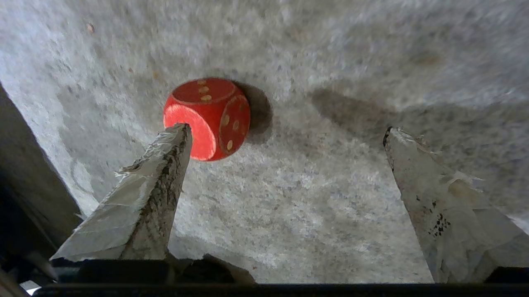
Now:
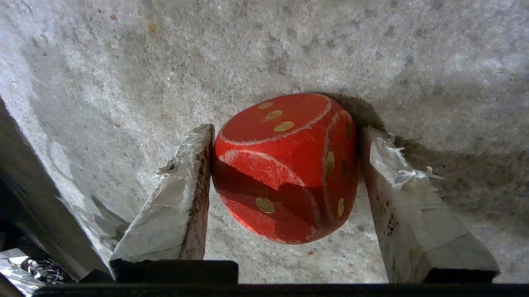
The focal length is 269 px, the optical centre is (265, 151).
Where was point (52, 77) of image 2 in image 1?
[81, 112]
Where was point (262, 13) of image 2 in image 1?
[218, 62]
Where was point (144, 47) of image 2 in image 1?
[151, 86]
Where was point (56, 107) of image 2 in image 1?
[83, 134]
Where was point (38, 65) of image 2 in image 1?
[71, 105]
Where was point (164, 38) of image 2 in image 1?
[164, 79]
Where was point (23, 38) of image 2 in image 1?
[60, 87]
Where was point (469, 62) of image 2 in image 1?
[317, 79]
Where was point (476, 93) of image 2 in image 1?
[325, 93]
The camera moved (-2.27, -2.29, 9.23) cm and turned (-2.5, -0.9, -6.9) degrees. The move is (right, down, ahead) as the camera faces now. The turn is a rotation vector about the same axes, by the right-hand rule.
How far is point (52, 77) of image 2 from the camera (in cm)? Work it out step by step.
Match in image 1: (81, 112)
Lens distortion: small
Without the rotation = (81, 112) rotated by (2.5, 0.9, 6.9) degrees = (92, 79)
Shift in x = 92 − 52 = 40 px
Pixels from centre = 92 − 265 = -173 px
Depth = (focal length × move right − pixels from centre × move ahead) ÷ shift = (269 × (-2.27) − (-173) × 9.23) ÷ 40 = (-610.63 − (-1596.79)) ÷ 40 = 986.16 ÷ 40 = 24.7 cm
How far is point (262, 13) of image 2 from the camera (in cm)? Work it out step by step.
Match in image 1: (218, 62)
Lens distortion: small
Without the rotation = (218, 62) rotated by (2.5, 0.9, 6.9) degrees = (233, 44)
Shift in y = 44 − 13 = 31 px
Pixels from centre = 44 − 151 = -107 px
Depth = (focal length × move down − pixels from centre × move ahead) ÷ shift = (269 × (-2.29) − (-107) × 9.23) ÷ 31 = (-616.01 − (-987.61)) ÷ 31 = 371.6 ÷ 31 = 12.0 cm
